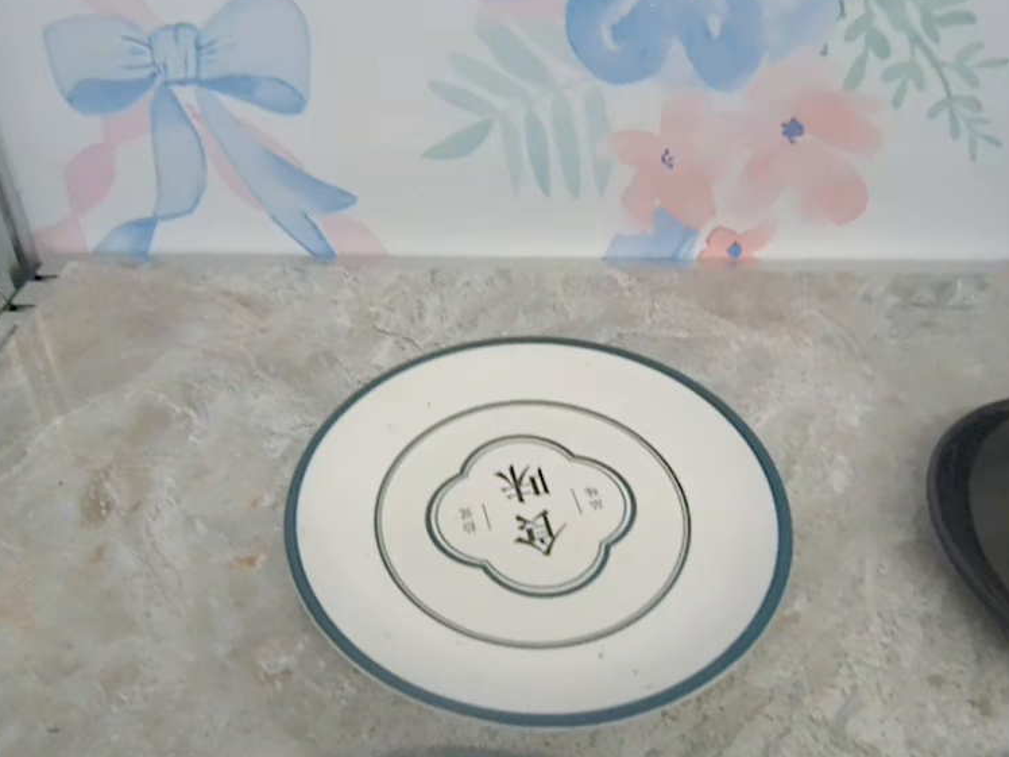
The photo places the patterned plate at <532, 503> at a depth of 341 millimetres.
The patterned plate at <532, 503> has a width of 175 millimetres.
